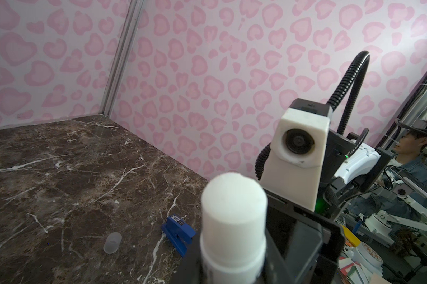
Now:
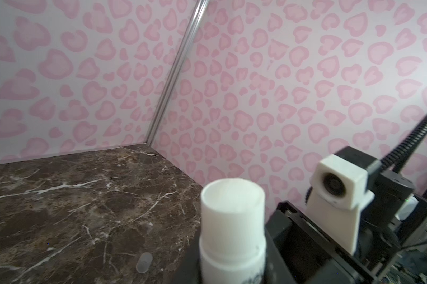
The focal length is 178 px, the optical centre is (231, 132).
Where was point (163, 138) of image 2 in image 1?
[123, 108]
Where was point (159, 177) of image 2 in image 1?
[122, 151]
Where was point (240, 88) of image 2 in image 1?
[209, 50]
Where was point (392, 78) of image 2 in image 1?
[358, 43]
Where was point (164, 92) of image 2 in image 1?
[118, 53]
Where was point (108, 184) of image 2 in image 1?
[58, 164]
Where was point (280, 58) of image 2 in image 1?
[253, 17]
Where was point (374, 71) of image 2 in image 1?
[343, 36]
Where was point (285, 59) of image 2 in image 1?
[258, 18]
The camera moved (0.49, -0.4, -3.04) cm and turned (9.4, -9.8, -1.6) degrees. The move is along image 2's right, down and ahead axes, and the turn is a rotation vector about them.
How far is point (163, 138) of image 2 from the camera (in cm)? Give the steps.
In image 1: (123, 108)
Lens distortion: small
With the camera's turn undone = (123, 108) rotated by (-9.4, 9.8, 1.6) degrees = (162, 136)
Parallax in y = 136 - 138 = -2 px, too small to triangulate
Depth ≈ 88.3 cm
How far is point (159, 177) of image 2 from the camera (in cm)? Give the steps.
In image 1: (122, 151)
Lens distortion: small
With the camera's turn undone = (122, 151) rotated by (-9.4, 9.8, 1.6) degrees = (157, 176)
Parallax in x = 157 - 159 = -2 px, too small to triangulate
Depth ≈ 66.6 cm
